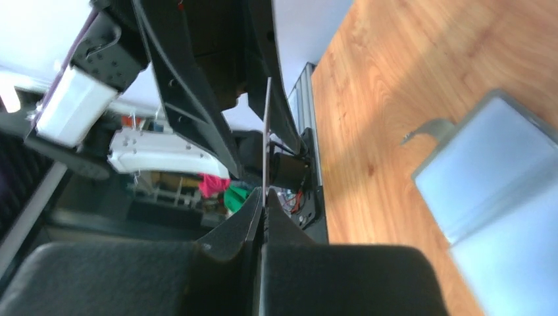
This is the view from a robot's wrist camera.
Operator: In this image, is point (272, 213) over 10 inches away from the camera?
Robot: nope
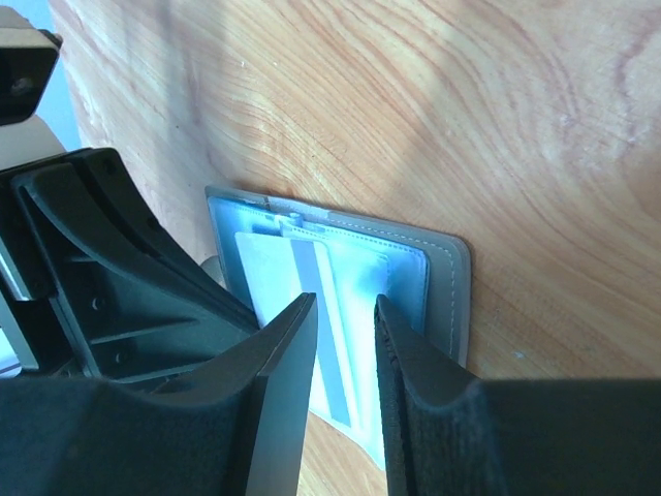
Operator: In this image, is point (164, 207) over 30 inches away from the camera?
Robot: nope
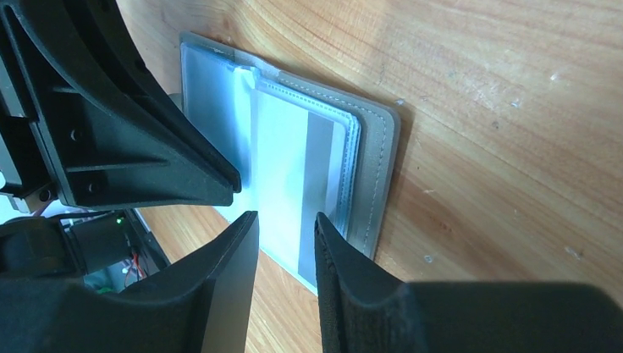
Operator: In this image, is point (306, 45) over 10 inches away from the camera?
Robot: nope
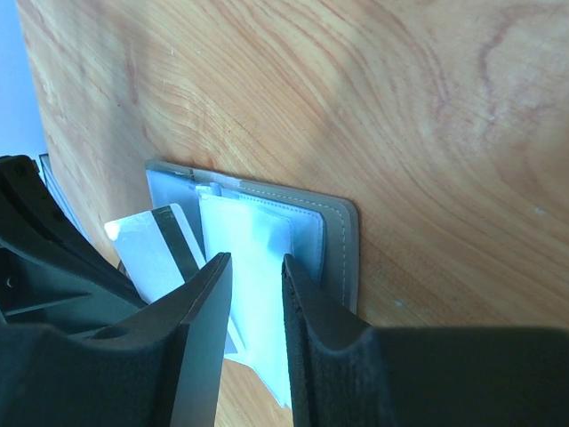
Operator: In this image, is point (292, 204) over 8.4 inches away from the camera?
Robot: nope
